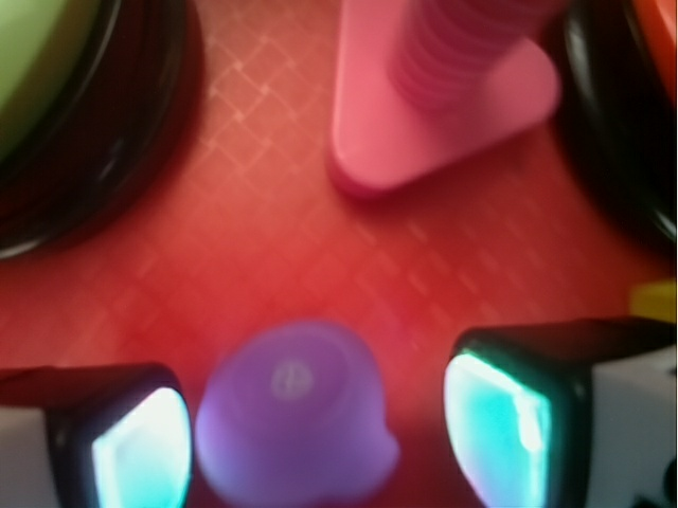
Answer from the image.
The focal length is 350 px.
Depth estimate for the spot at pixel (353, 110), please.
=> Its depth is about 6.3cm.
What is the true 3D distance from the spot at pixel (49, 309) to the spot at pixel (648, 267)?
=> Best guess: 14.2cm.
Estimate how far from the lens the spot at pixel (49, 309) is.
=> Somewhere near 7.0cm.
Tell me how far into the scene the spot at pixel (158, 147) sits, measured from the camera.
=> Around 6.8cm.
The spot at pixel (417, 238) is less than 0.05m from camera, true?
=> No.
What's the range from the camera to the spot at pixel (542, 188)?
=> Roughly 8.0cm.
